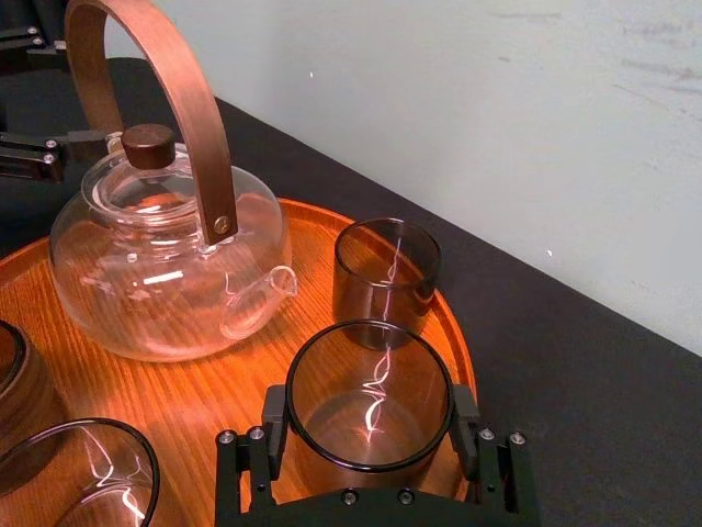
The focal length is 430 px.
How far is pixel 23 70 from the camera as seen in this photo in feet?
0.909

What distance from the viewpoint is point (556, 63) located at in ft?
0.973

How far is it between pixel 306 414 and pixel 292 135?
424 millimetres

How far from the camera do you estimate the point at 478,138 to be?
0.364 meters

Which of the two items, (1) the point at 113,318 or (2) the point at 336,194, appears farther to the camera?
(2) the point at 336,194

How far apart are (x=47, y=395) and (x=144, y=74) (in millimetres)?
601

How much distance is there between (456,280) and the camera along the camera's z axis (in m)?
0.351

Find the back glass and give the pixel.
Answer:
(386, 269)

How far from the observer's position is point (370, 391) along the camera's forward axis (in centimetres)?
20.6

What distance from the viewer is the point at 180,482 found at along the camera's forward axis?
0.214 m

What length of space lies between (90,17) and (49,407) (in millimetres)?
193

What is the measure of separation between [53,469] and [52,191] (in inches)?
11.60

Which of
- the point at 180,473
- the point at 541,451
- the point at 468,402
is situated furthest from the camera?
the point at 541,451

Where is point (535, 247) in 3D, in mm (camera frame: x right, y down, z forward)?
(158, -20, 372)

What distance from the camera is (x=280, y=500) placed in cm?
21.1

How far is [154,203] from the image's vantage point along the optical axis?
23.1 cm

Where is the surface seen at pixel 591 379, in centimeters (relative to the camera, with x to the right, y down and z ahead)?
(15.8, 7.2, 28.4)

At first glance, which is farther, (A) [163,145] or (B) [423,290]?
(B) [423,290]
